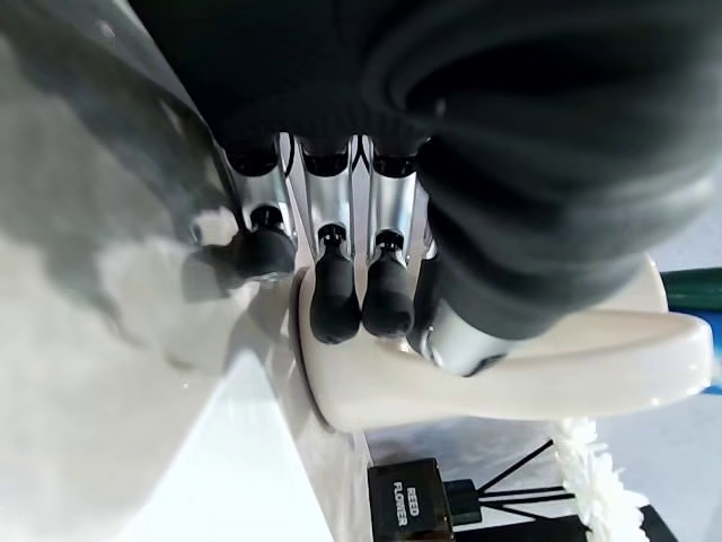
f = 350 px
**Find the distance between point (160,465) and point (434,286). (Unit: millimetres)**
69

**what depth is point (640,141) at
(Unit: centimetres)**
4.2

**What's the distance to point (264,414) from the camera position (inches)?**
4.2

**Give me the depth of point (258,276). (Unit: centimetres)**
10.9

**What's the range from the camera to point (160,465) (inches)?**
2.4

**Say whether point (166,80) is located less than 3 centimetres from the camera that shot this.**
No.

